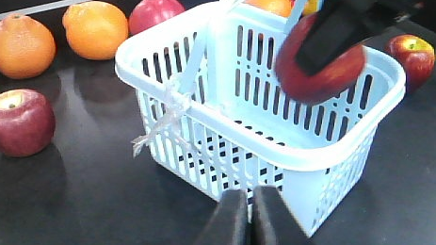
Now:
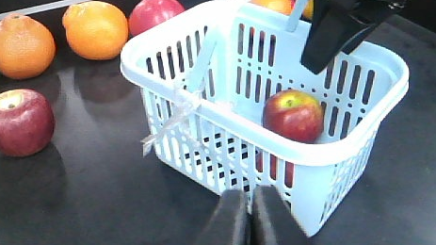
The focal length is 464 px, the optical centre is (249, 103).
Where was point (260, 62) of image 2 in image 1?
[259, 65]
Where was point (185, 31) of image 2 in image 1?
[182, 32]
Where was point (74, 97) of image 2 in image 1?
[75, 97]
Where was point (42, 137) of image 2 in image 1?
[43, 137]
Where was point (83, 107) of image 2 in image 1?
[83, 108]
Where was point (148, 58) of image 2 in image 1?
[144, 59]
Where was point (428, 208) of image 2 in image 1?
[428, 208]
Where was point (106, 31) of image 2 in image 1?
[106, 31]
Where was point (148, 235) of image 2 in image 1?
[148, 235]
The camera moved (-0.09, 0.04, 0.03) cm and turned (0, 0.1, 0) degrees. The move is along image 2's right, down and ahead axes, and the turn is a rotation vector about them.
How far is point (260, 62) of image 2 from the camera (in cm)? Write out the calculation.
Same point in image 1: (259, 65)
Lens distortion: small
With the camera's turn undone = (259, 65) rotated by (0, -0.1, 0) degrees = (258, 65)
Shift in y = 65 - 62 = 3 px, too small to triangulate
Depth by eye ≈ 61.0 cm
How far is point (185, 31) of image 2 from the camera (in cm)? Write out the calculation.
Same point in image 1: (182, 32)
Lens distortion: small
With the camera's turn undone = (182, 32) rotated by (0, -0.1, 0) degrees = (181, 32)
Shift in x = 181 - 185 = -4 px, too small to triangulate
Depth by eye ≈ 56.6 cm
